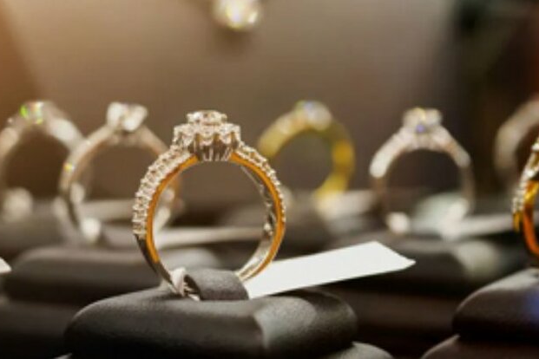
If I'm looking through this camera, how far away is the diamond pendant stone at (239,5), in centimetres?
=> 39.5cm.
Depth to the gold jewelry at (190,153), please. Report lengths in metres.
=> 0.258m.
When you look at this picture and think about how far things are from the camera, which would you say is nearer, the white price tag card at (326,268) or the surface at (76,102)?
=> The white price tag card at (326,268).
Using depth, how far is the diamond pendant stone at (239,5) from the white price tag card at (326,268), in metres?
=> 0.141m.
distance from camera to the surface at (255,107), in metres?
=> 0.382m.
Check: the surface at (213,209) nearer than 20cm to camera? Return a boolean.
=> False
